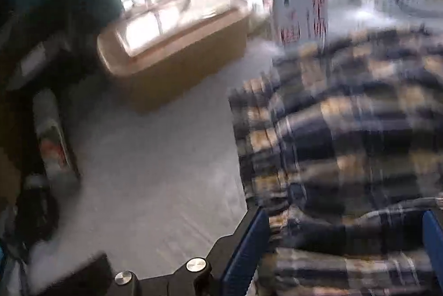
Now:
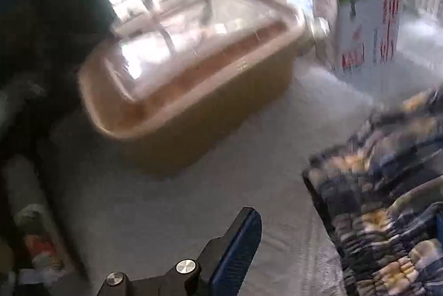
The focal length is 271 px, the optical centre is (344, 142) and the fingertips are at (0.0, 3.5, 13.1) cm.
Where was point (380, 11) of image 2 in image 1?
out of view
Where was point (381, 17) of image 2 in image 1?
[311, 2]
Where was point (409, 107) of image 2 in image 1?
[303, 53]
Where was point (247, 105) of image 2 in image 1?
[208, 65]
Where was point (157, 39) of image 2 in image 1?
[151, 20]
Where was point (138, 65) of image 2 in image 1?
[137, 34]
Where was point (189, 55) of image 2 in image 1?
[171, 29]
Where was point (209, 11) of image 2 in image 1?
[188, 2]
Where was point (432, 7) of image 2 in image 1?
out of view
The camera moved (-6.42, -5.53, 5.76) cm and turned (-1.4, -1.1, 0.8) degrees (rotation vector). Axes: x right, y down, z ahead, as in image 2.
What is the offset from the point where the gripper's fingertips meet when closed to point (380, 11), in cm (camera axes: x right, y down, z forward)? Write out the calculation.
Match in image 1: out of view, so can't triangulate
Depth ≈ 20.1 cm
Right of the camera ≈ 2.9 cm
Down from the camera ≈ -10.7 cm
Offset = (right, down, depth) - fingertips = (2.9, -10.7, 20.1) - (0.0, 3.5, 13.1) = (2.9, -14.2, 7.0) cm
Between the fingers? no
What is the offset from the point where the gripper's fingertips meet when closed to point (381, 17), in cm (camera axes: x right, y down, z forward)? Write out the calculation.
Match in image 1: (311, 2)
Lens distortion: too large to triangulate
Depth ≈ 20.5 cm
Right of the camera ≈ 3.1 cm
Down from the camera ≈ -10.3 cm
Offset = (right, down, depth) - fingertips = (3.1, -10.3, 20.5) - (0.0, 3.5, 13.1) = (3.1, -13.8, 7.4) cm
Between the fingers? no
